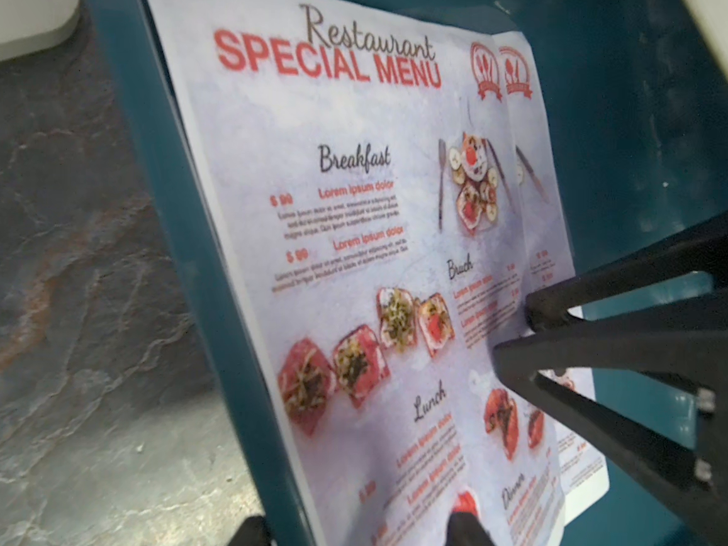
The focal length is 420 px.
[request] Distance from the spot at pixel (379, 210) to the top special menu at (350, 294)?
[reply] about 2.4cm
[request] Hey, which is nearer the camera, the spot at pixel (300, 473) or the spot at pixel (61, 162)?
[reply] the spot at pixel (300, 473)
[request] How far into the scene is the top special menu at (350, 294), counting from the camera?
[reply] about 11.1cm
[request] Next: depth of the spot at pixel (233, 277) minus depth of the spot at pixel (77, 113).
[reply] about -4.6cm
